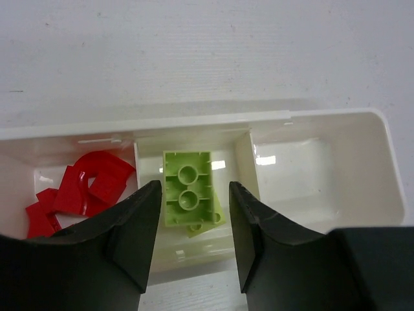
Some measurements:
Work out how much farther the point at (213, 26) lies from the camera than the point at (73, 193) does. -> 77 millimeters
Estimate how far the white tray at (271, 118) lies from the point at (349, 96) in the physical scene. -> 148 millimeters
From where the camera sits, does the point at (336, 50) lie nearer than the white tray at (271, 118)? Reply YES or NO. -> NO
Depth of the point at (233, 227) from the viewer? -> 130 millimeters
